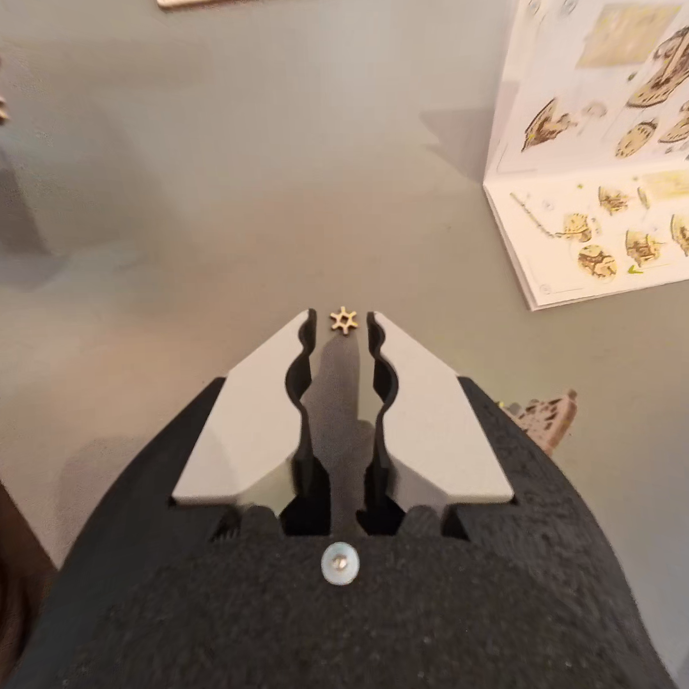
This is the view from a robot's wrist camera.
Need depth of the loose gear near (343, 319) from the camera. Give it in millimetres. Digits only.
173

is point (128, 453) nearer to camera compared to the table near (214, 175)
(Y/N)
Y.

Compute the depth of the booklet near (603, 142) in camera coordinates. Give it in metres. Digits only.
0.201

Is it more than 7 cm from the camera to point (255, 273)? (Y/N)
Y.

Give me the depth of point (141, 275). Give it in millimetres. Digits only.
167

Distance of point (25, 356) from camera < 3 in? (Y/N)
N.

